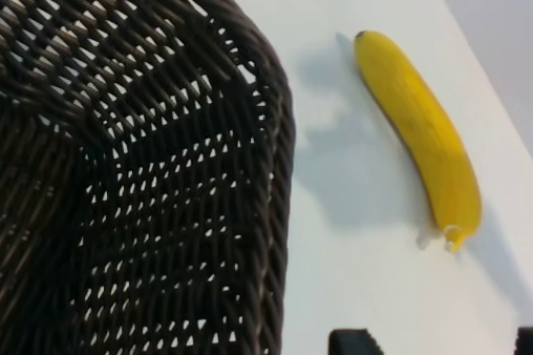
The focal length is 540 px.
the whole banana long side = 7.1 in
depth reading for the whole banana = 17.1 in
